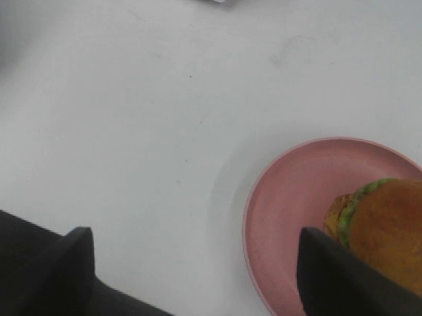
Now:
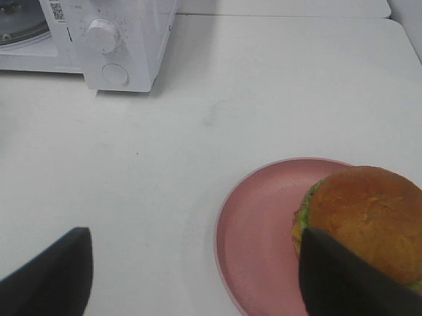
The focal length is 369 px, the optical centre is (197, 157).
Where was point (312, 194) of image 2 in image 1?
[365, 193]
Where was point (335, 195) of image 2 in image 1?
[391, 211]
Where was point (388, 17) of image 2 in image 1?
out of view
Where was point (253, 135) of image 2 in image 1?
[320, 90]
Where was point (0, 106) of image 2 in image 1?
out of view
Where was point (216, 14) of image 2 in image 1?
out of view
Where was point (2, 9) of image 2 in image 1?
out of view
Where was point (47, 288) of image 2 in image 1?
on the gripper
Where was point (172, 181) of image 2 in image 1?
[219, 120]
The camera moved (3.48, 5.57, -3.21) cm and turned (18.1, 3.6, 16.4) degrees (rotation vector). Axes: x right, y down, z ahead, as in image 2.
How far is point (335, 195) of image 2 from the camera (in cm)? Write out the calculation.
Match in image 1: (391, 211)
Lens distortion: small
With the camera's turn undone = (391, 211) rotated by (-18.1, -3.6, -16.4) degrees = (400, 275)
Parallax in y = 275 - 195 = 80 px
Pixels from centre = 275 - 157 = 118 px
Depth = (focal length * move down - pixels from centre * move ahead) / parallax = (369 * 5.57 - 118 * (-3.21)) / 80 = (2055.33 - (-378.78)) / 80 = 2434.11 / 80 = 30.4 cm
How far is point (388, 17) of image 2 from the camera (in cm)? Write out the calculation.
Match in image 1: out of view, so can't triangulate
Depth: about 66.4 cm
